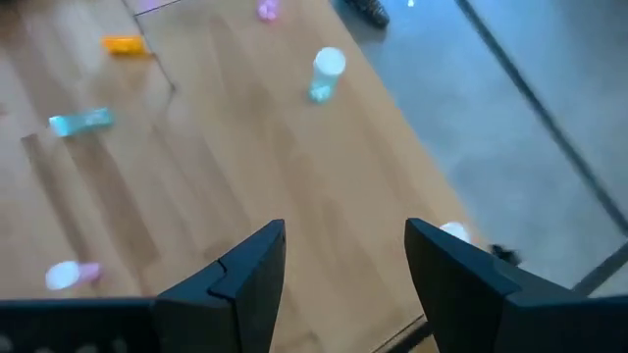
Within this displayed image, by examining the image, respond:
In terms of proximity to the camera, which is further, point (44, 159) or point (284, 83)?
point (44, 159)

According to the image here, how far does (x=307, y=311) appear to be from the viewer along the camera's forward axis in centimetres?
28.6

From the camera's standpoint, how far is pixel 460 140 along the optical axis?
1506 mm

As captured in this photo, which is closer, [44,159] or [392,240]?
[392,240]

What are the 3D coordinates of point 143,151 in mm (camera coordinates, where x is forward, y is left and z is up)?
(430, 241, 34)

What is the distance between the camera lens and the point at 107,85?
441 millimetres

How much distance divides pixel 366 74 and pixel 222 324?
33.4 cm

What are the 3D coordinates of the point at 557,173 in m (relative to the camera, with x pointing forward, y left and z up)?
(1.569, -1.184, 0.017)

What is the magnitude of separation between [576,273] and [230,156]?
5.904 feet

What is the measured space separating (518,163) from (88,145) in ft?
5.562

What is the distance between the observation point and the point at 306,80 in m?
0.334

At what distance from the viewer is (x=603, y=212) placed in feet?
5.150

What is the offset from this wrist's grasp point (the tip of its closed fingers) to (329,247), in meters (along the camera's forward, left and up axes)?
(0.193, 0.002, -0.049)

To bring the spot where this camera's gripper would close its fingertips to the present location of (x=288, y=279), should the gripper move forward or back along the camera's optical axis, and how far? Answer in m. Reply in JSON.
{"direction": "forward", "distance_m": 0.181}

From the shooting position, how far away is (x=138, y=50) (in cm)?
45.4

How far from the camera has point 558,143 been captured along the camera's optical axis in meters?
1.606

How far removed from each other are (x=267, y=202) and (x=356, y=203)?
0.287ft

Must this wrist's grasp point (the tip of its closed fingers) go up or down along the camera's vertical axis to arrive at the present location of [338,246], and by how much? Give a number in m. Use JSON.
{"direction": "down", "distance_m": 0.048}

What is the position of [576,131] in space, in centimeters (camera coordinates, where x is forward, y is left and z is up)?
(164.1, -133.7, 23.3)

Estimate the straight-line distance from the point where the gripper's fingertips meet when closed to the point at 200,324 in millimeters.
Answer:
71

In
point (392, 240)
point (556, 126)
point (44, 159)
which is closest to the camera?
point (392, 240)

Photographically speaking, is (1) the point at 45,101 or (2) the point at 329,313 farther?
(1) the point at 45,101

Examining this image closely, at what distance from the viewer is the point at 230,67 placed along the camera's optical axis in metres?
0.322

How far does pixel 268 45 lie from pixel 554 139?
5.857 ft

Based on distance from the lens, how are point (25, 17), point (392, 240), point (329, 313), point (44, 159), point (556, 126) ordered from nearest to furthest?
1. point (329, 313)
2. point (392, 240)
3. point (44, 159)
4. point (25, 17)
5. point (556, 126)

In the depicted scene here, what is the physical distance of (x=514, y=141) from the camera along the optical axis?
1559mm

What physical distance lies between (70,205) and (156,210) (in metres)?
0.104
